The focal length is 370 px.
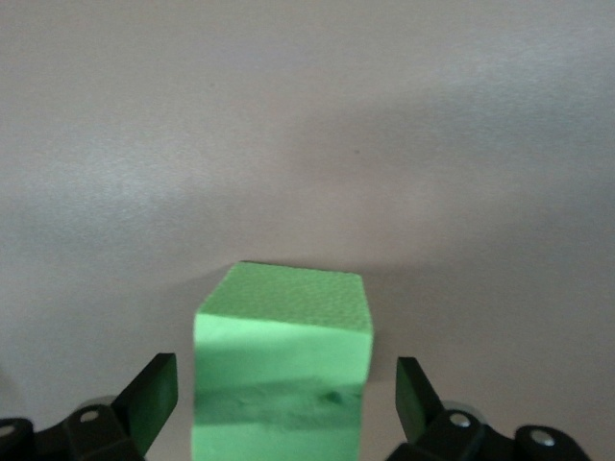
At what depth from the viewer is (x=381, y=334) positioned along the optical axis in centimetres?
18.6

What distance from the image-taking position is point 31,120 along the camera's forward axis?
17.3 cm

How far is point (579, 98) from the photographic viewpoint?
0.159 m

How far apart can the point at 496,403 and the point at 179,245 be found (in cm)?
18.0

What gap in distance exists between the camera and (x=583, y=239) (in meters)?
0.172

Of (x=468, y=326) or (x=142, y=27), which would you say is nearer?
(x=142, y=27)

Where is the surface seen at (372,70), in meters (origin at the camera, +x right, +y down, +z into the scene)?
(0.027, -0.071, 0.161)

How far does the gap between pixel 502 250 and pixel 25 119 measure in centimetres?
23.2

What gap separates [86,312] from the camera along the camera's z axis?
7.55 inches

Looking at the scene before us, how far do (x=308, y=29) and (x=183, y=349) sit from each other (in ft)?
0.542

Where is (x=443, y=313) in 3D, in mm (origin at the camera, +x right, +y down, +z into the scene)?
(65, 39, 182)

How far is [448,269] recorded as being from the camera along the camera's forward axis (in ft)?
0.583

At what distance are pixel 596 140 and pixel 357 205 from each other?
0.108 metres

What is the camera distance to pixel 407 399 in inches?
5.21

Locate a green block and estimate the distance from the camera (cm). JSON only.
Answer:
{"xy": [283, 356], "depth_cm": 12.6}

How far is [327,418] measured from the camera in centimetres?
12.9

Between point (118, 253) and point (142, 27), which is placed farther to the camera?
point (118, 253)
